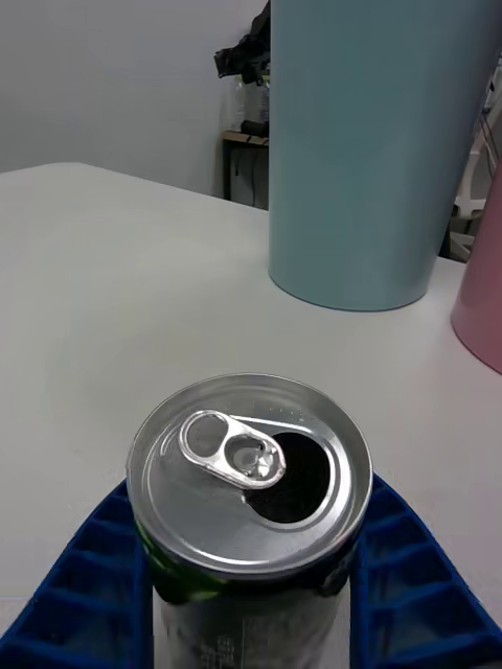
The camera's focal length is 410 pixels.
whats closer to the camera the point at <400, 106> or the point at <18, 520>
The point at <18, 520>
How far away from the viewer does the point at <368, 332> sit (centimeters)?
30.8 cm
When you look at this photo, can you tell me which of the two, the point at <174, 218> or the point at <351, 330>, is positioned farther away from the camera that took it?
The point at <174, 218>
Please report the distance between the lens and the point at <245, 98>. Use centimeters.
174.2 cm
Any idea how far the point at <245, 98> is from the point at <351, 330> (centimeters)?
175.9 cm
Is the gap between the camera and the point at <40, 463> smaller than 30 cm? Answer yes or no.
Yes
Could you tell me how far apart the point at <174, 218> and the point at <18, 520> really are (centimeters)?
39.9 cm
